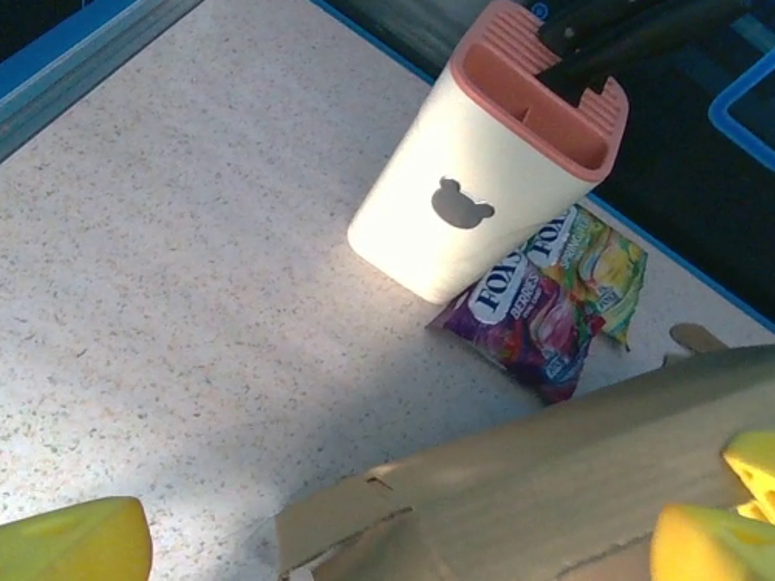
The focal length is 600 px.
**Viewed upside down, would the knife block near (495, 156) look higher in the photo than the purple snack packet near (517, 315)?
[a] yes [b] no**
[b]

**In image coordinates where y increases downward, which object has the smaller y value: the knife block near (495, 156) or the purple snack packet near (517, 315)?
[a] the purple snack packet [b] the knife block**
[b]

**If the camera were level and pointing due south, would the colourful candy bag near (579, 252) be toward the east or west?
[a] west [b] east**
[a]

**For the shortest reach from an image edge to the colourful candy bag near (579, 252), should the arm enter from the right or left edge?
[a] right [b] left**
[a]

